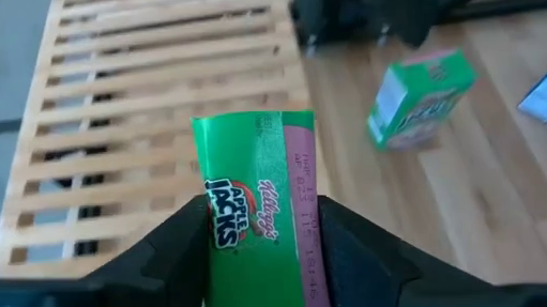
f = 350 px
Question: How far is the green cereal box at x=428, y=80 from where the fingertips are?
A: 12 in B: 22 in C: 39 in D: 7 in
Answer: A

